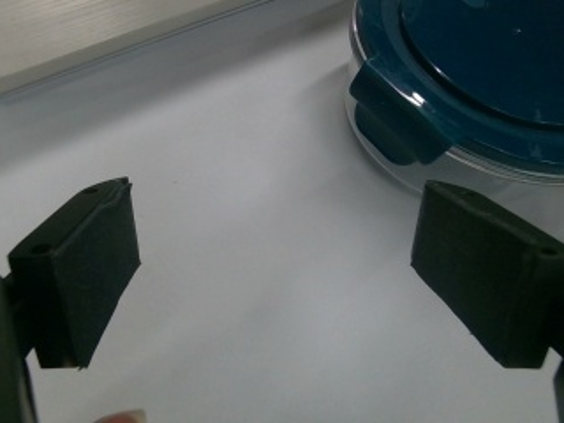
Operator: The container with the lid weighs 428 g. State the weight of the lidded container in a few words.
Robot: 428 g
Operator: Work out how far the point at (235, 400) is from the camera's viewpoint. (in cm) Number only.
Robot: 15.5
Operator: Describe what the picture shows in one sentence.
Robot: A round clear container with a dark blue clip-on lid sits on a plain white surface, with two black gripper fingers in the foreground and a pale strip along the top left.
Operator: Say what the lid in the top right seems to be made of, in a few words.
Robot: Glossy plastic
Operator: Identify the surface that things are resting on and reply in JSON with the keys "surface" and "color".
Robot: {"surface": "plain, smooth flat surface", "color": "white"}
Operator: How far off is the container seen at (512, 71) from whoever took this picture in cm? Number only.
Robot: 17.2
